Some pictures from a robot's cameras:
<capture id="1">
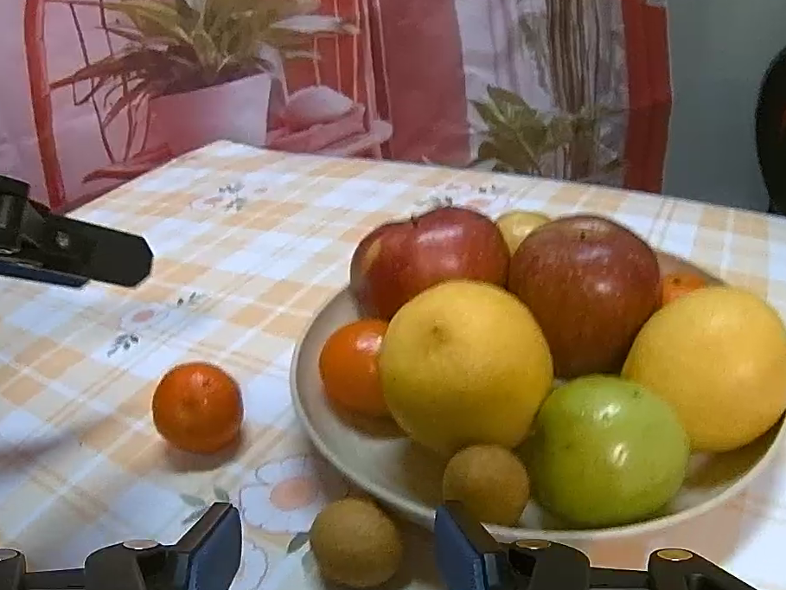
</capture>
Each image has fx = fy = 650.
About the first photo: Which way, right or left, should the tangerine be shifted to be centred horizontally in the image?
right
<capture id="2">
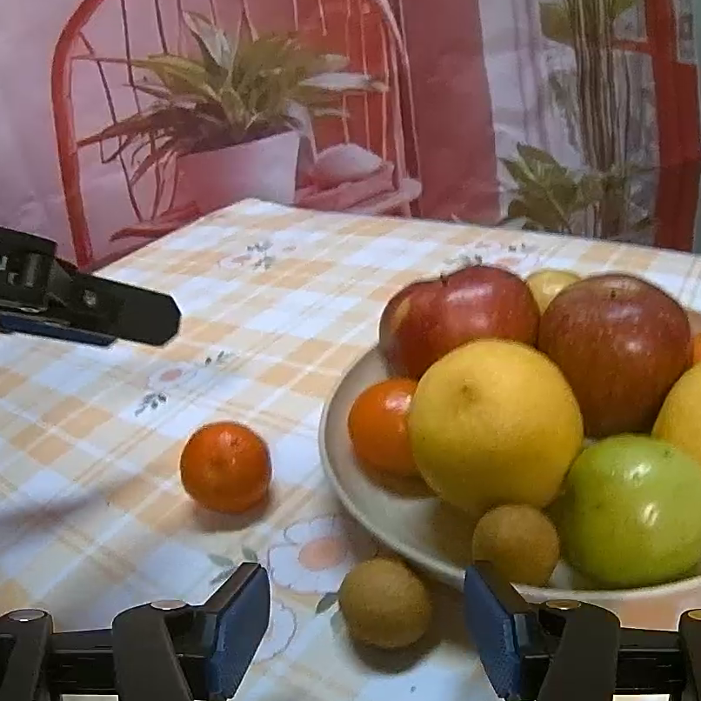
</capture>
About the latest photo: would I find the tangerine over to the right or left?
left
